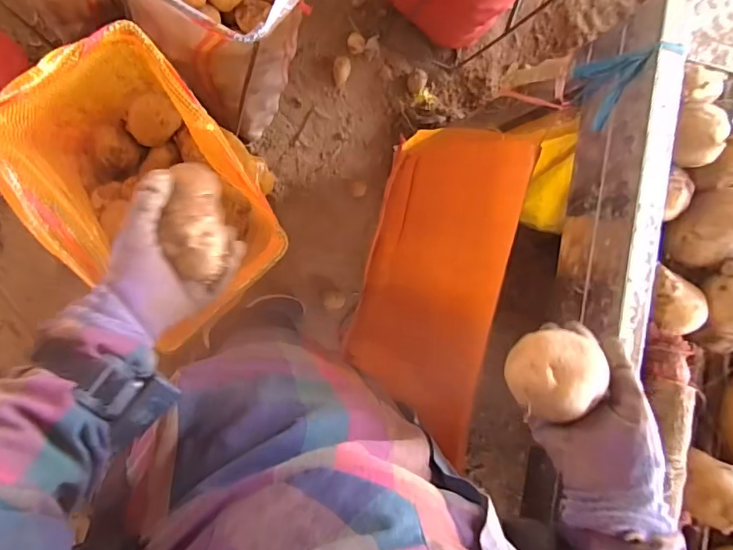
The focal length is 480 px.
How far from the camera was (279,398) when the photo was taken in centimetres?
39.8

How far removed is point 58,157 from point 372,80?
0.735 metres

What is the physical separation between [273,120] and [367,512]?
0.988 metres

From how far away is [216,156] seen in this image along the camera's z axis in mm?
496

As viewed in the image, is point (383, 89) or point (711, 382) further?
point (383, 89)

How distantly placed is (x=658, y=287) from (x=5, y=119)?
0.647 meters

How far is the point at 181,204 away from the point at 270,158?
76.3cm

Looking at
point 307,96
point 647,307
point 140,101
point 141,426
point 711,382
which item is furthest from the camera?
point 307,96

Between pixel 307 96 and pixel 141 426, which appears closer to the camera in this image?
pixel 141 426

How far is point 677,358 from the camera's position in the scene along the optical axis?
1.482 feet

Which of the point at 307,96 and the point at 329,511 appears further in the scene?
the point at 307,96

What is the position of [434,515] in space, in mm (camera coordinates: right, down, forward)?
(34, 126, 267)

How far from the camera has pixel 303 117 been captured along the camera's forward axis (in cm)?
109.4

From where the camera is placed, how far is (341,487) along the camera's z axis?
10.03 inches

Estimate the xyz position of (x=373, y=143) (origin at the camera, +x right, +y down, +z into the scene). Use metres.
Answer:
(0.012, -0.322, 1.148)

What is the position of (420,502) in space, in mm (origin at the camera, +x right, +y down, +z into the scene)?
(27, 121, 269)

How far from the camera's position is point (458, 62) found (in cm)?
115.3

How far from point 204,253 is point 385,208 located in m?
0.653

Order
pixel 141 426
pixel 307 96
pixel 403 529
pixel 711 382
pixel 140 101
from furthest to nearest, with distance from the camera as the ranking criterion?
pixel 307 96 > pixel 140 101 > pixel 711 382 > pixel 141 426 > pixel 403 529

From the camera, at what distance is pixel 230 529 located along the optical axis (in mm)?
236

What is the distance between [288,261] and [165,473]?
2.705 ft

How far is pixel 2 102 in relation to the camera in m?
0.402

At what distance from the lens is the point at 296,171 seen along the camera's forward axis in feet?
3.644
